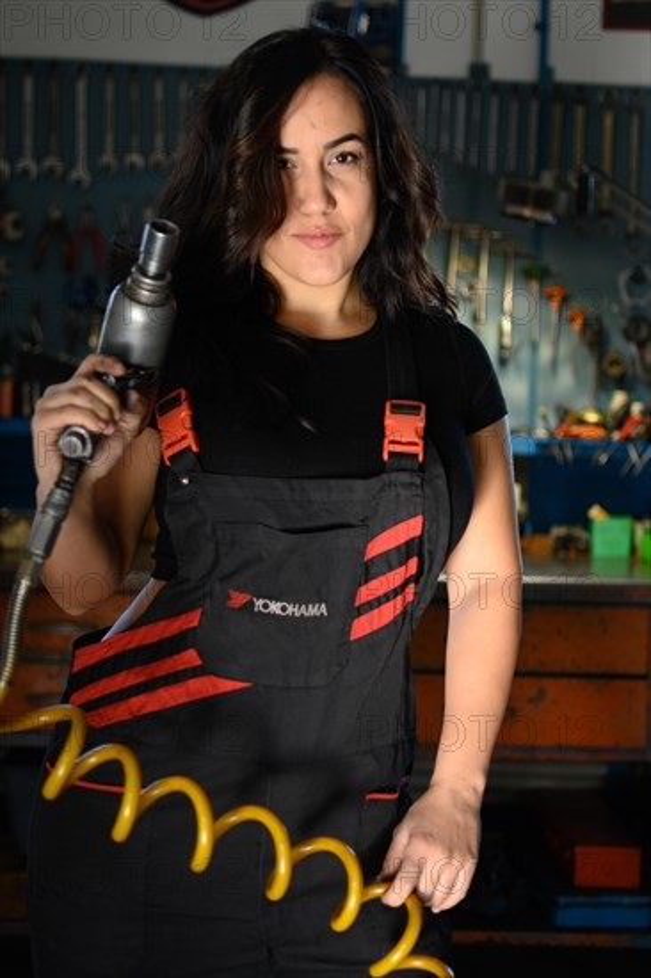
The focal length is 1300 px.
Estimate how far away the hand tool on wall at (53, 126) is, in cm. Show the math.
Endpoints: (52, 61), (52, 175)
Actual size ≈ 30.0 cm
Size in pixels = 175 − 61 = 114 px
Distance from the camera = focal length × actual size / size in pixels = 1300 × 30.0 / 114 = 342.1 cm
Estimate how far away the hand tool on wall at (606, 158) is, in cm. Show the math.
Endpoints: (608, 105), (604, 213)
Actual size ≈ 29.0 cm
Size in pixels = √((608 − 604)² + (213 − 105)²) = 108 px
Distance from the camera = focal length × actual size / size in pixels = 1300 × 29.0 / 108 = 349.1 cm
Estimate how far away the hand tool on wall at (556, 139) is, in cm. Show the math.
Endpoints: (559, 92), (553, 173)
Actual size ≈ 21.6 cm
Size in pixels = √((559 − 553)² + (173 − 92)²) = 81 px
Distance from the camera = focal length × actual size / size in pixels = 1300 × 21.6 / 81 = 346.7 cm
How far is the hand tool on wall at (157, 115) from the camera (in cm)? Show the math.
Endpoints: (162, 76), (155, 166)
Actual size ≈ 24.0 cm
Size in pixels = √((162 − 155)² + (166 − 76)²) = 90 px
Distance from the camera = focal length × actual size / size in pixels = 1300 × 24.0 / 90 = 346.7 cm
